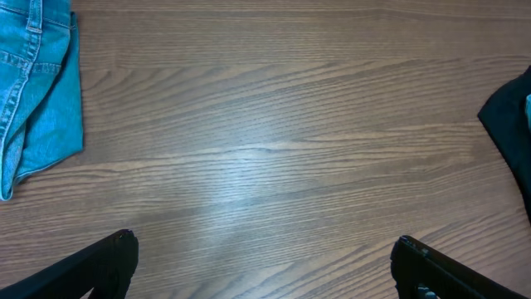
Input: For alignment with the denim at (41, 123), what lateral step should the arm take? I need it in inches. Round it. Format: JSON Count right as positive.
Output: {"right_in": -10}
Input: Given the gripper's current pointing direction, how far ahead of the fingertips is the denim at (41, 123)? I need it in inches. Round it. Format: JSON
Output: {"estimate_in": 9}
